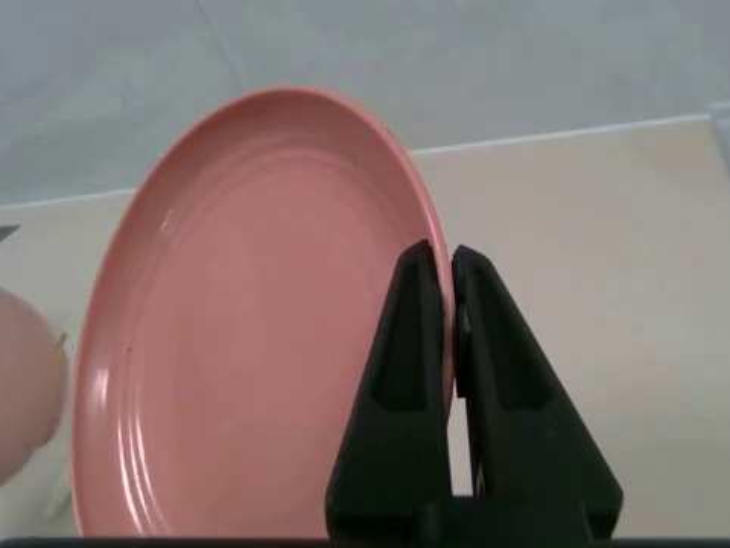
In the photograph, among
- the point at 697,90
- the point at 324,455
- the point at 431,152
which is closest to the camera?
the point at 324,455

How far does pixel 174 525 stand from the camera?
6.73 inches

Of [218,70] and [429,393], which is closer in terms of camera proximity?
[429,393]

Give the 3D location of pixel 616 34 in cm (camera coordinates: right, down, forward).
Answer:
(28.1, -26.8, 53.1)

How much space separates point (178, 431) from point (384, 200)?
0.110 m

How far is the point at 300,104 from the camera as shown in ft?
0.491

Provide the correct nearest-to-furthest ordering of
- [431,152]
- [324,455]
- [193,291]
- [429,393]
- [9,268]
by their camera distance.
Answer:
[429,393] → [324,455] → [193,291] → [431,152] → [9,268]

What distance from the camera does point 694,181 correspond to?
47.8 cm

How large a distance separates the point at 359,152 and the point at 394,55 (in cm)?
56.6

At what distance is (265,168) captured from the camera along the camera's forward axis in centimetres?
16.8

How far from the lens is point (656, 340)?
361 millimetres

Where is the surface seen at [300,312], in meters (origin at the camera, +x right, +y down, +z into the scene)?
(-0.020, 0.012, 0.156)

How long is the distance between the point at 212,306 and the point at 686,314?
0.359 metres

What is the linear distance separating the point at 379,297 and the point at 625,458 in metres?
0.260

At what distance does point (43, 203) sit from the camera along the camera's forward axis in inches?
45.11

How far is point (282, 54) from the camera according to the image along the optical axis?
0.709 meters

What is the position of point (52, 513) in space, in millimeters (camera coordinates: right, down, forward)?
(-264, 204, 446)

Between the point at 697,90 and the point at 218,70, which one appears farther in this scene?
the point at 218,70

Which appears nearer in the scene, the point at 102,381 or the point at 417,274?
the point at 417,274

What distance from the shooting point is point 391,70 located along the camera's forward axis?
66.6 cm

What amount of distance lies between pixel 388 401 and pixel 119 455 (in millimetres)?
146

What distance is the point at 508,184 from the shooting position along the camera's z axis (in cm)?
58.6

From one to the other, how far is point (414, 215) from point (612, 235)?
40.9 centimetres
